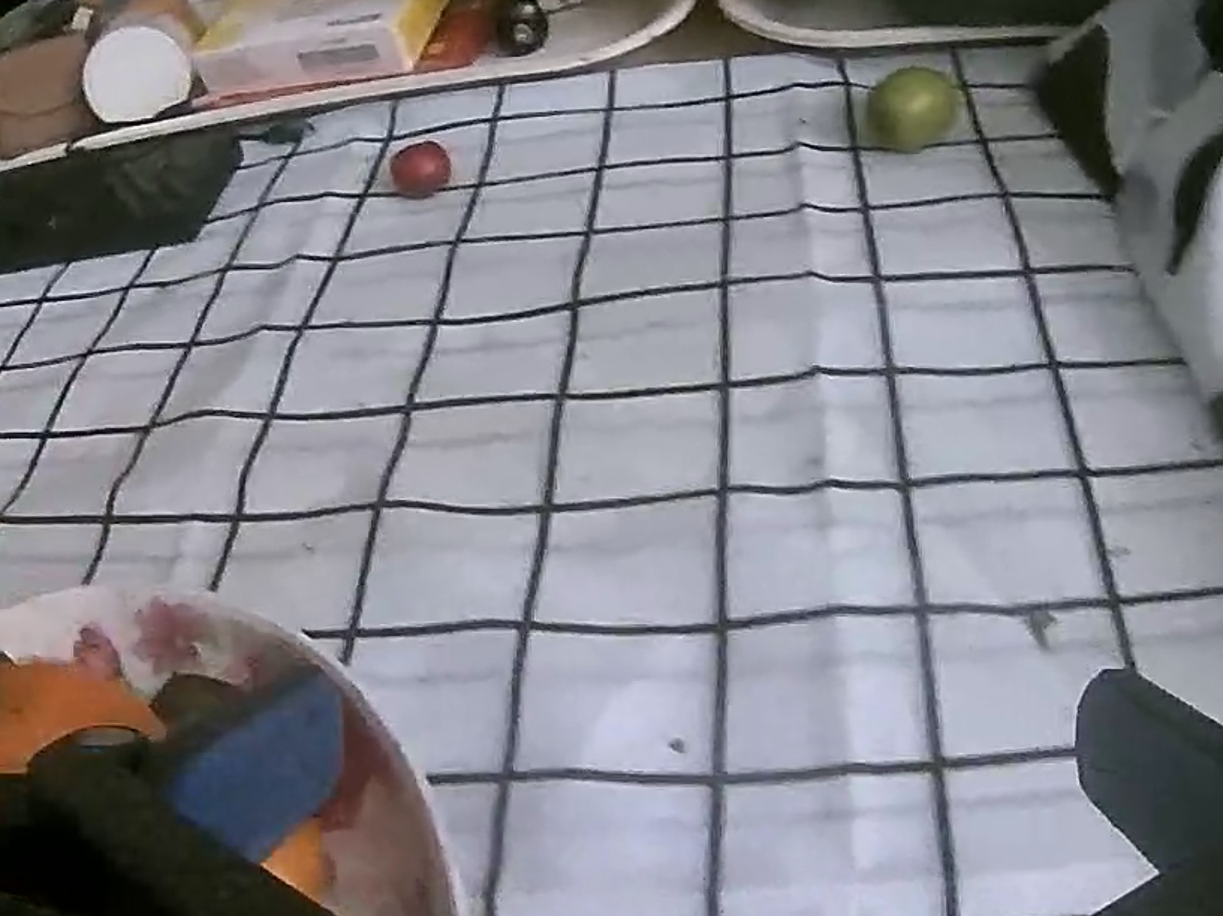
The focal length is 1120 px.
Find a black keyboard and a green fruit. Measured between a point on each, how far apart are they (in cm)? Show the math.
Black keyboard: pixel (86, 204), depth ≈ 42.0 cm
Green fruit: pixel (912, 110), depth ≈ 37.0 cm
Offset in the image plane ≈ 33.6 cm
Depth offset = 42.0 − 37.0 = 5.0 cm
Distance = √(offset in the image plane² + depth offset²) = √(33.6² + 5.0²) = 34.0 cm
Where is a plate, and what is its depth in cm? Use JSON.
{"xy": [415, 788], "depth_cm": 19.8}
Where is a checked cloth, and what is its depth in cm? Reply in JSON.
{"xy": [729, 413], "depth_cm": 30.3}
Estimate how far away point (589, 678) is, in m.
0.248
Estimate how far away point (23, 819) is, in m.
0.072
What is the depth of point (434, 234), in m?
0.382
